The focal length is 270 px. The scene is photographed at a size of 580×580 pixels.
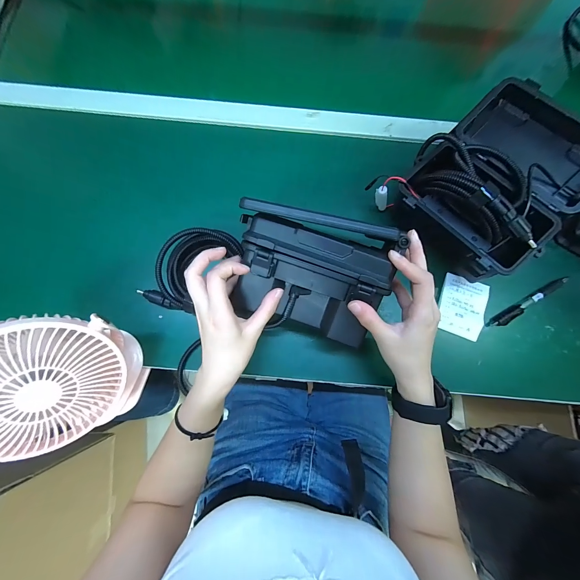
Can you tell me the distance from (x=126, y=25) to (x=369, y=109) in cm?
78.3

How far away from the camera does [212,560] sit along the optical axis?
0.21 meters

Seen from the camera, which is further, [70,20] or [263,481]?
[70,20]

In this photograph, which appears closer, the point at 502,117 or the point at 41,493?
the point at 502,117

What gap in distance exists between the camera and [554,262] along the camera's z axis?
0.42 meters

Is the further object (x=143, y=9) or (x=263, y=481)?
(x=143, y=9)

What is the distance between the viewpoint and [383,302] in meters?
0.41

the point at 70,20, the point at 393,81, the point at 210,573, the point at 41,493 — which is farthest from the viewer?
the point at 393,81

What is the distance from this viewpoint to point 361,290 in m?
0.29

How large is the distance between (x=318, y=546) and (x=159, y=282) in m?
0.33

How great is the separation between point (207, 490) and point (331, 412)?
0.25m

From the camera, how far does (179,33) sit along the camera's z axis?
76.3 cm

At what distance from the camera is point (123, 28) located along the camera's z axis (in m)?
0.72

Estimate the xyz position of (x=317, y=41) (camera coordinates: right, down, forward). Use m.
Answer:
(0.093, -0.836, 0.912)

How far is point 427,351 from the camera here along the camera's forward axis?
29.3 cm

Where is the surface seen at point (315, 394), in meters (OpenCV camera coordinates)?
(0.056, 0.226, 0.590)

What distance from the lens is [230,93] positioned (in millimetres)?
952

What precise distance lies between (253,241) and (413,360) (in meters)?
0.21

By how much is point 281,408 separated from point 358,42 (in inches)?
45.30

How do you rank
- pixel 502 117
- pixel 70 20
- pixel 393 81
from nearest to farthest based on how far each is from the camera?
pixel 502 117 < pixel 70 20 < pixel 393 81

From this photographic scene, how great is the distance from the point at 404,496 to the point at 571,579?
0.20m

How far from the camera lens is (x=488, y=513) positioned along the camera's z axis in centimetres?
41.9

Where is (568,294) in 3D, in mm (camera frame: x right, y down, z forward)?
(412, 7, 400)
